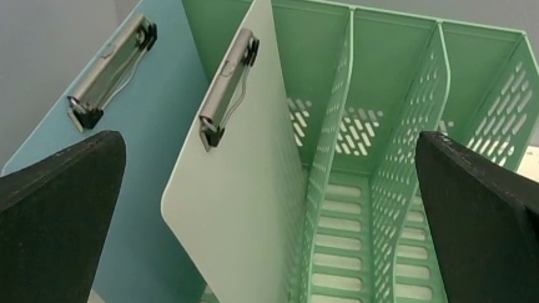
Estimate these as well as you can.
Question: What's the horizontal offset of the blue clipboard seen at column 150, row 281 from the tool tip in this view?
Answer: Left by 10.5 cm

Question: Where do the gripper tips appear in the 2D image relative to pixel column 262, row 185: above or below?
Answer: Above

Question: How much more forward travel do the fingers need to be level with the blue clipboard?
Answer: Around 4.4 cm

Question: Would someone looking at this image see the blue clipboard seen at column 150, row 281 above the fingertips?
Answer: No

